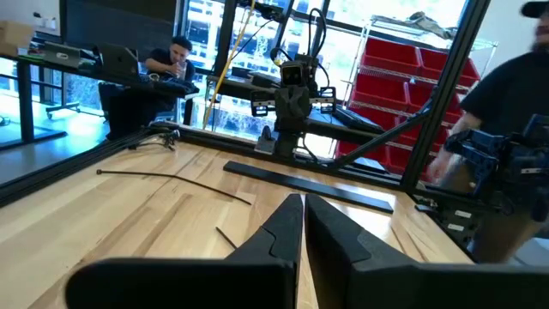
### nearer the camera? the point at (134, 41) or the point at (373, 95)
the point at (373, 95)

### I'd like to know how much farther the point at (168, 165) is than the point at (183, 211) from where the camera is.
roughly 0.16 meters

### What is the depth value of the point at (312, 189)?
roughly 0.67 meters

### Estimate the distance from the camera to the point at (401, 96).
roughly 1.57 meters

